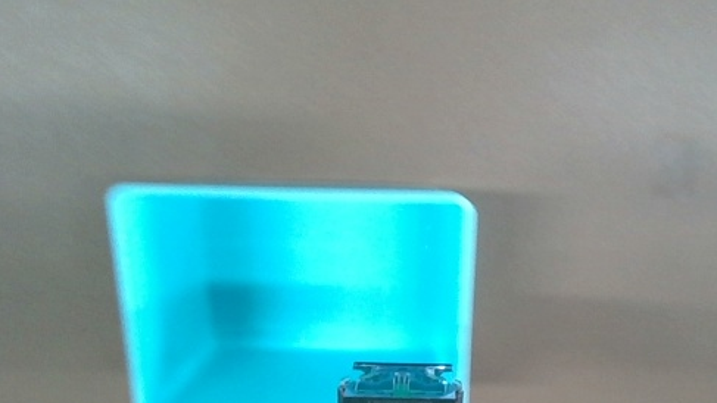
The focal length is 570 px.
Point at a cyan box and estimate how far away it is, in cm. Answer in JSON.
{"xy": [256, 290], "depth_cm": 31.5}
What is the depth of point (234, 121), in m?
0.287
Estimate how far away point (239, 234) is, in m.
0.304
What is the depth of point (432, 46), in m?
0.280
